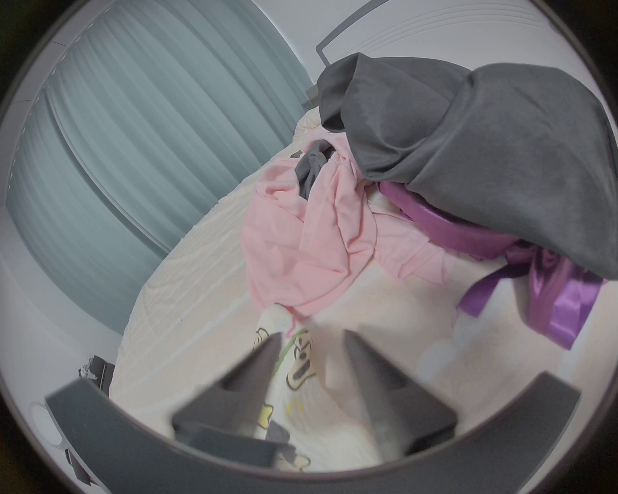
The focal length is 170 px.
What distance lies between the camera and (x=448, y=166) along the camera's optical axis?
5.1cm

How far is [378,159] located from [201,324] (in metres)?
0.284

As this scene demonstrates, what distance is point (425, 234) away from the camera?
114mm

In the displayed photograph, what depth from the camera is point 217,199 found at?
3.564ft

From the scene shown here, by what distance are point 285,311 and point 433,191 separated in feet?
0.354

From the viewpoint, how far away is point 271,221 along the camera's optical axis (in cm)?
15.0

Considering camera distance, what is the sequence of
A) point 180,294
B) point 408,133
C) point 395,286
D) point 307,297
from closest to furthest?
point 408,133
point 395,286
point 307,297
point 180,294

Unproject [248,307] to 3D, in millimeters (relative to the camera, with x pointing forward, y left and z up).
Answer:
(178, 69, -69)

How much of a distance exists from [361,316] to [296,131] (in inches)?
41.64

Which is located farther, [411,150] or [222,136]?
[222,136]

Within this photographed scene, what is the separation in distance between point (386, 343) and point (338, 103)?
7.17 inches

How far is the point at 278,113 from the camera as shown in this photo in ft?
3.381

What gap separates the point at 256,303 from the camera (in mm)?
168

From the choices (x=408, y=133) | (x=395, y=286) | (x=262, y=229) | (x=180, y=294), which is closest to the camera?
(x=408, y=133)

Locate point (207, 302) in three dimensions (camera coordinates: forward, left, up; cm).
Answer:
(23.8, 16.5, -8.9)

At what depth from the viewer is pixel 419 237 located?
0.117 m

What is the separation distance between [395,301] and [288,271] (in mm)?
89

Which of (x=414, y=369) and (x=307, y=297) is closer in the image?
(x=414, y=369)

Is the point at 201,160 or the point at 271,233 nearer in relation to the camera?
the point at 271,233

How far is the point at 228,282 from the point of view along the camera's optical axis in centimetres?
23.7

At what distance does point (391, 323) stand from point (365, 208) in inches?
3.96

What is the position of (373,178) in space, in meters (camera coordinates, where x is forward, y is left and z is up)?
(0.090, -0.038, 0.041)

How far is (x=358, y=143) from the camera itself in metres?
0.093
